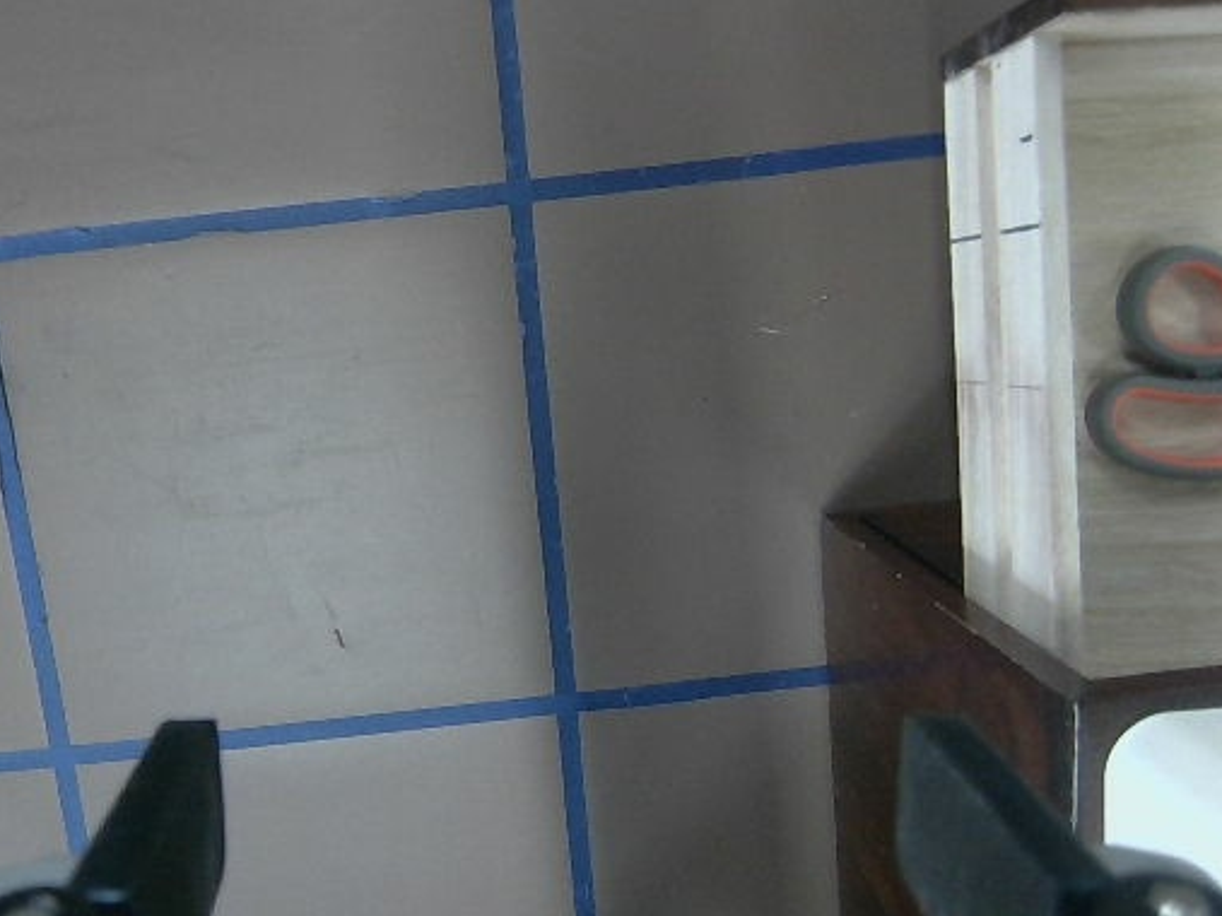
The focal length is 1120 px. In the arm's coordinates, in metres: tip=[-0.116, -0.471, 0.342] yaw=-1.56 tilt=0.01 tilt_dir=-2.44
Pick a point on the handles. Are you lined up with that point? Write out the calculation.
Handles: pixel (1172, 355)
Spot straight below the gripper: (492, 462)
Offset right in the picture ≈ 0.228 m
Offset up in the picture ≈ 0.054 m
Picture right, in the arm's axes = (cos(yaw), sin(yaw)) = (cos(-1.56), sin(-1.56)) = (0.011, -1.000)
Picture up, in the arm's axes = (-sin(yaw), cos(yaw)) = (1.000, 0.011)
Move = offset right × picture right + offset up × picture up = 0.228 × (0.011, -1.000) + 0.054 × (1.000, 0.011) = (0.057, -0.227) m
New position = tip + move = (-0.116, -0.471) + (0.057, -0.227) = (-0.059, -0.698) m
Distance to move = √(0.057² + (-0.227)²) = 0.234 m
Lined up (within 0.02 m)? 0.234 ≥ 0.02, so no
